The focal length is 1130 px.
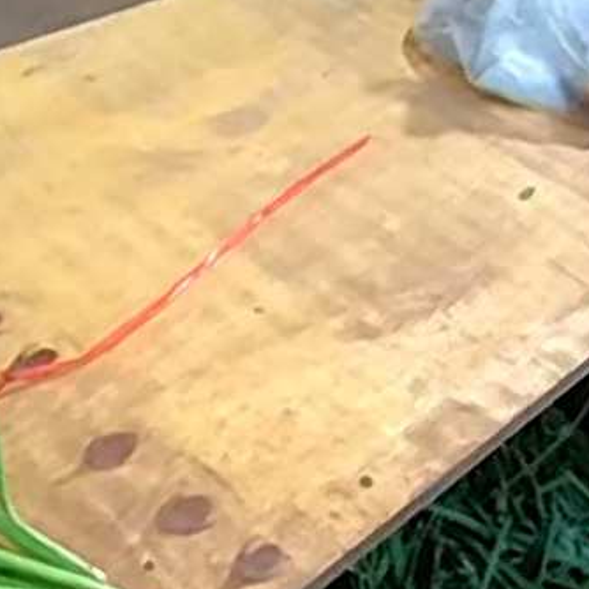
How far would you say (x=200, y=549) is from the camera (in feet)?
1.608

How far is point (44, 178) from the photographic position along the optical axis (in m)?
0.684

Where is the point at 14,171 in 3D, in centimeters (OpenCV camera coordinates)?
(-16.9, -7.5, 68.8)

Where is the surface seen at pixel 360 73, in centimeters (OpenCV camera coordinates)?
(4.8, -16.2, 81.6)

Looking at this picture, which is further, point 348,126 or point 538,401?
point 348,126

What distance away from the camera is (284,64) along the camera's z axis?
816 millimetres

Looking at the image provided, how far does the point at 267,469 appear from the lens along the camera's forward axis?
52.8 cm

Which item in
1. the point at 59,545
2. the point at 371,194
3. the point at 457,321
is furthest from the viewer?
the point at 371,194

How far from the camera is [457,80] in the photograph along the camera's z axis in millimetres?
808

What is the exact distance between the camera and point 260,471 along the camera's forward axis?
52.8 cm

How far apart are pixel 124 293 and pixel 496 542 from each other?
2.070 ft

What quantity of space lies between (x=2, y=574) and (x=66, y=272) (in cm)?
20.4

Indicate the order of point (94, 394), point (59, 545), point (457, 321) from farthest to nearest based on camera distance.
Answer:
1. point (457, 321)
2. point (94, 394)
3. point (59, 545)

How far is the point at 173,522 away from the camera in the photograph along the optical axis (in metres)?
0.500

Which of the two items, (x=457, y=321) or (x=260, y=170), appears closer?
(x=457, y=321)

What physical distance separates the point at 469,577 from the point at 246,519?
630 mm

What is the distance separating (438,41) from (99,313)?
368 mm

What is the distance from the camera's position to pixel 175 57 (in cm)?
81.6

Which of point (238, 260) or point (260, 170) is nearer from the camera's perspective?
point (238, 260)

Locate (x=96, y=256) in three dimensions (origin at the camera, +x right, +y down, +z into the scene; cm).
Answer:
(-11.0, -2.1, 63.2)

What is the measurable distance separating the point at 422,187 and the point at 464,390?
175mm

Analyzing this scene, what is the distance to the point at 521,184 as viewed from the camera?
0.723m

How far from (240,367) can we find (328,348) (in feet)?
0.159
